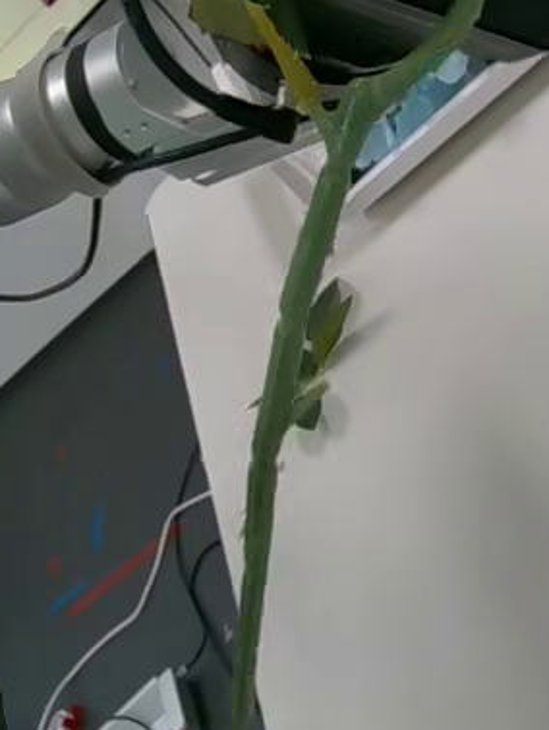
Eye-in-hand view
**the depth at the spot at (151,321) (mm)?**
The camera is 2512 mm from the spot at (151,321).

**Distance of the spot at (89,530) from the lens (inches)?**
About 82.6 in.

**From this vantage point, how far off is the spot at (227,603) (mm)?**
About 1632 mm.

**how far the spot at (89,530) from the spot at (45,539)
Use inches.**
Looks like 7.5 in.

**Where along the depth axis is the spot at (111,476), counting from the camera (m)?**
2.168 m or so.

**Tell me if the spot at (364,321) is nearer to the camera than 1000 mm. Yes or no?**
yes

